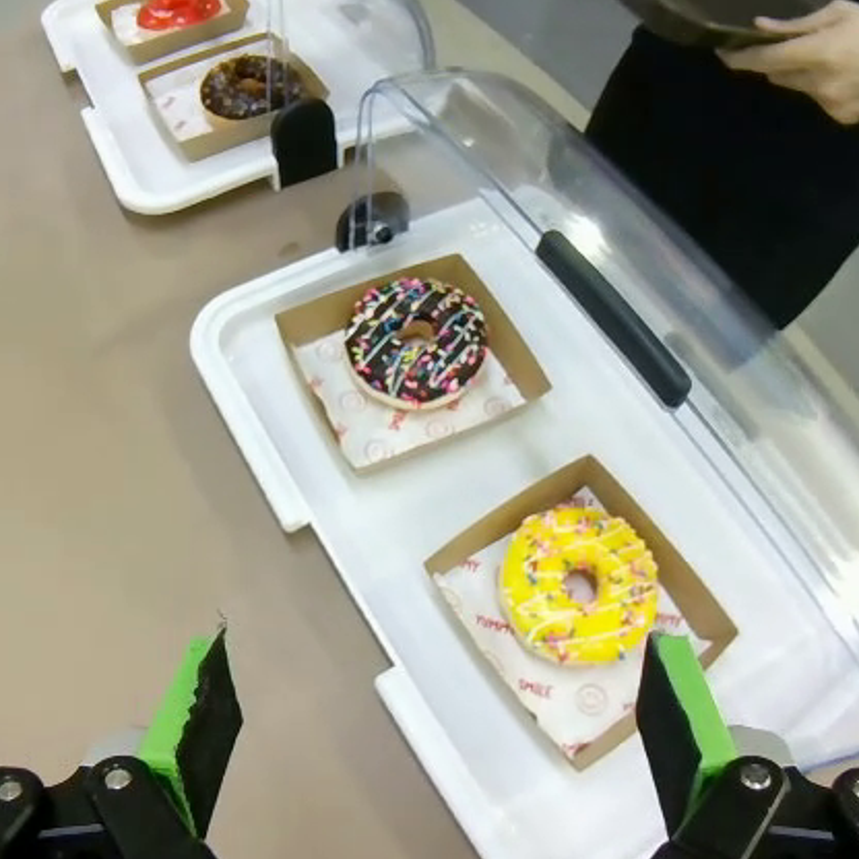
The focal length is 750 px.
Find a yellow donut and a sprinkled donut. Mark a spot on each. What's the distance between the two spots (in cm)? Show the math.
Yellow donut: pixel (566, 542), depth ≈ 41.7 cm
Sprinkled donut: pixel (414, 335), depth ≈ 48.9 cm
Difference in the image plane ≈ 15.4 cm
Depth difference = 48.9 − 41.7 = 7.2 cm
Total distance = √(difference in the image plane² + depth difference²) = √(15.4² + 7.2²) = 17.0 cm
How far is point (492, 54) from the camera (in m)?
2.150
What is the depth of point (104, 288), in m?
0.531
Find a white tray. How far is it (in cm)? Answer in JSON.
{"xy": [560, 833], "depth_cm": 36.9}
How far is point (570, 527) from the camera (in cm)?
42.3
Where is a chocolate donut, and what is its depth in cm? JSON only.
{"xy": [244, 87], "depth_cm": 60.8}
